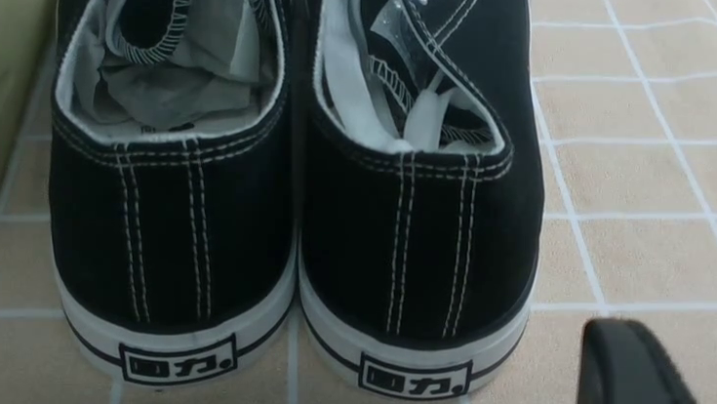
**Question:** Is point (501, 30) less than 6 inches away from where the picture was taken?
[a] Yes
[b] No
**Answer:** b

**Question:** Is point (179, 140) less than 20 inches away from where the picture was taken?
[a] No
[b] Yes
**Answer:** b

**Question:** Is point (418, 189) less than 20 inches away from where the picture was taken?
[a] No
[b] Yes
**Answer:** b

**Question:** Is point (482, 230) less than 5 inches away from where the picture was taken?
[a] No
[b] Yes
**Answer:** a

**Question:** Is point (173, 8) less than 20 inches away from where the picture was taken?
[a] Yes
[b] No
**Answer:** a

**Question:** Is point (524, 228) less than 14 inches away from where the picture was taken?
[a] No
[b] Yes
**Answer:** b

